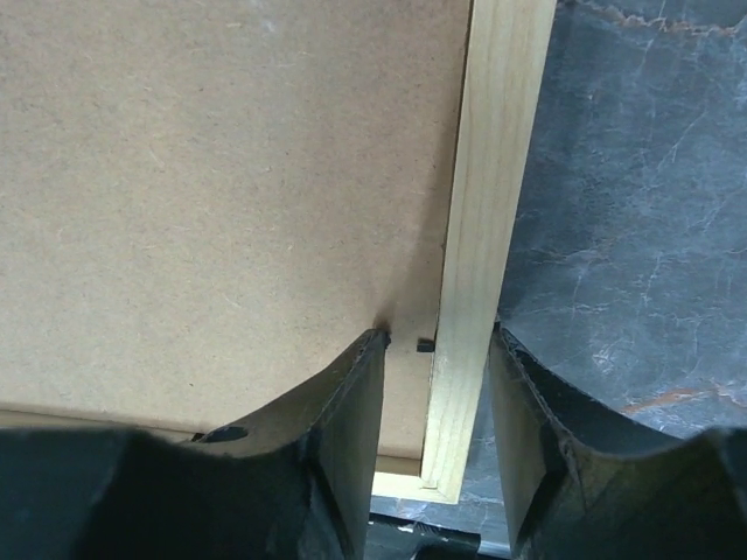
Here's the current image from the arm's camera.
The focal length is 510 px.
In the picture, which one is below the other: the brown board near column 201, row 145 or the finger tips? The finger tips.
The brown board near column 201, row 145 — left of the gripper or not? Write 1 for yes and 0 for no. 1
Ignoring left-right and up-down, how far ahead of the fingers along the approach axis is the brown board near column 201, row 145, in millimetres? 25 mm.
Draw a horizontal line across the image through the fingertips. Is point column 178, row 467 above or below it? Below.
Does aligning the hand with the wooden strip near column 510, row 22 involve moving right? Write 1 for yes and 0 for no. 1
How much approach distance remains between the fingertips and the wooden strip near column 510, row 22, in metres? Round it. 0.02 m.
